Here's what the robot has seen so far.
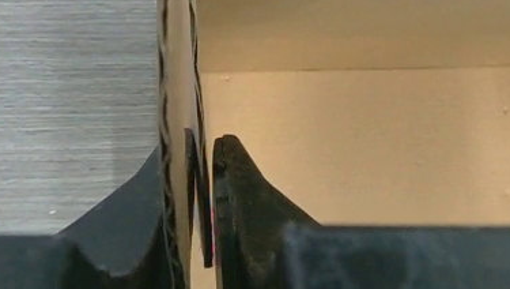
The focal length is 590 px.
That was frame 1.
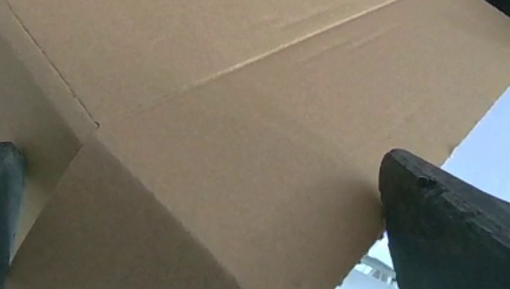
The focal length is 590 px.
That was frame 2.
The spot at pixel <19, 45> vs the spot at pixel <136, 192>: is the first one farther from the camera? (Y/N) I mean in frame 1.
Y
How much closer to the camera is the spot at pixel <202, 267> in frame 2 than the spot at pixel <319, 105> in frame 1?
225 mm
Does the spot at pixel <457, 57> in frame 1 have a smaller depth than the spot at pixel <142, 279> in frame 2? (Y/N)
N
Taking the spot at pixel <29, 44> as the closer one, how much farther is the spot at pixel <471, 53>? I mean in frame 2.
approximately 123 mm
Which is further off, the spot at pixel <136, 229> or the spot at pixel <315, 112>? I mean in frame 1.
the spot at pixel <315, 112>
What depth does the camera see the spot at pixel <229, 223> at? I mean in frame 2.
approximately 128 mm
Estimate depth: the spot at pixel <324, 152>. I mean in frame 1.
approximately 349 mm
